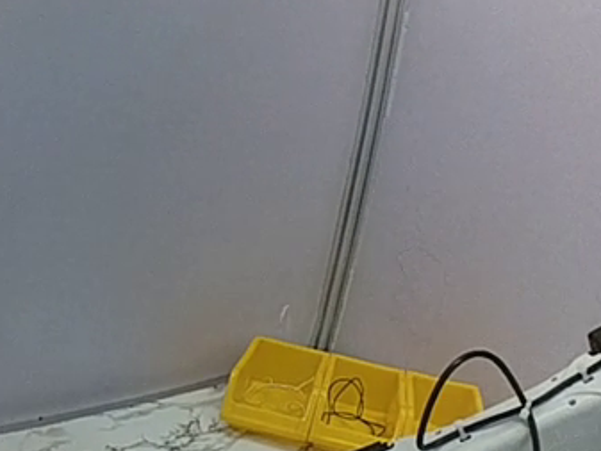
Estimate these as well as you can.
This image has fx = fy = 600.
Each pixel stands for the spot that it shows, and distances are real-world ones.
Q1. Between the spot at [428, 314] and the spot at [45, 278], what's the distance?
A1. approx 60.8 cm

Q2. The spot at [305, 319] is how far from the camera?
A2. 108.1 cm or so.

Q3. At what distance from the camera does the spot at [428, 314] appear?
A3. 98.1 cm.

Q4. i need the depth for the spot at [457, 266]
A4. It's 94.1 cm away.

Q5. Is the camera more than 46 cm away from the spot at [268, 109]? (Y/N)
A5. Y.

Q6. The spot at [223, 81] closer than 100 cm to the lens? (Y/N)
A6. Y.

